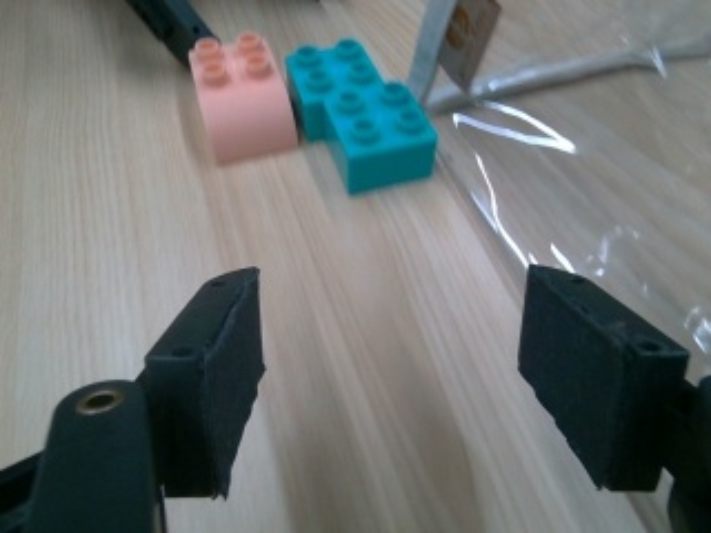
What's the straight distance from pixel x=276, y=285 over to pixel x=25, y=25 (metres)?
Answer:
0.205
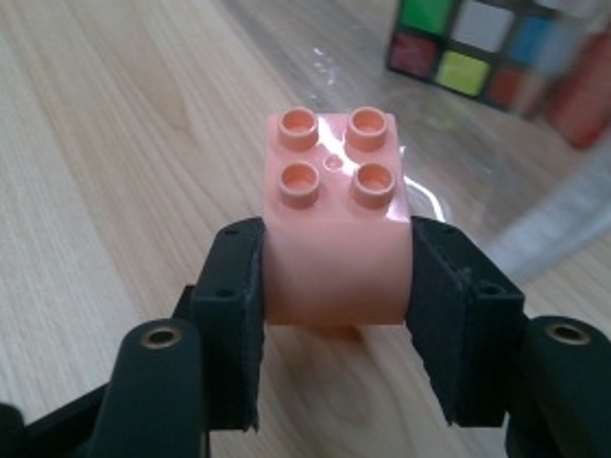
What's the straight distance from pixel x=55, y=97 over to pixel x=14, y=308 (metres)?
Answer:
0.080
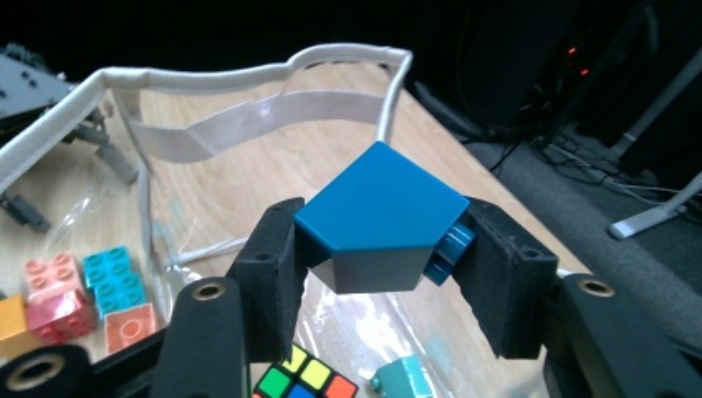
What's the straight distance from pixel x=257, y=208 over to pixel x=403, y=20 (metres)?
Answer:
1.389
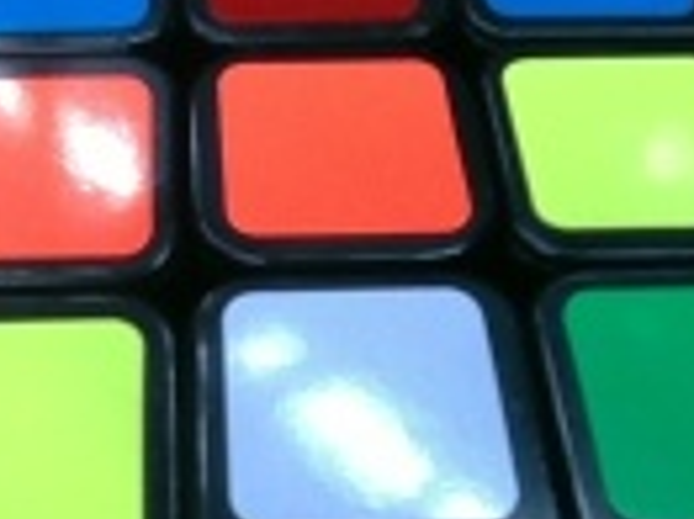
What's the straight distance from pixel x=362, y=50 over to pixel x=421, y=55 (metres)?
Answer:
0.003
